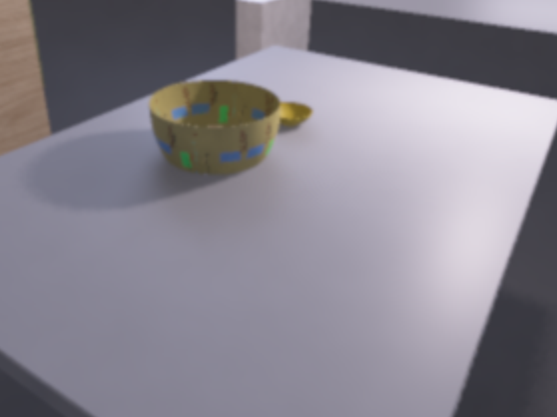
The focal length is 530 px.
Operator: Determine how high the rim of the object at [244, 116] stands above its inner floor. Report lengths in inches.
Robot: 3.3 in
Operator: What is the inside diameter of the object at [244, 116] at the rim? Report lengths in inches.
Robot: 8.1 in
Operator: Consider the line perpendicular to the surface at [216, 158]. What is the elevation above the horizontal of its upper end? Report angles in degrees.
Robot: 15 deg
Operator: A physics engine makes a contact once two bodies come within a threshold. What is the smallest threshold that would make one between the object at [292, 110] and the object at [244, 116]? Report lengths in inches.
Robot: 1.5 in
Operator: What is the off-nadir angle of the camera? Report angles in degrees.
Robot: 57 deg
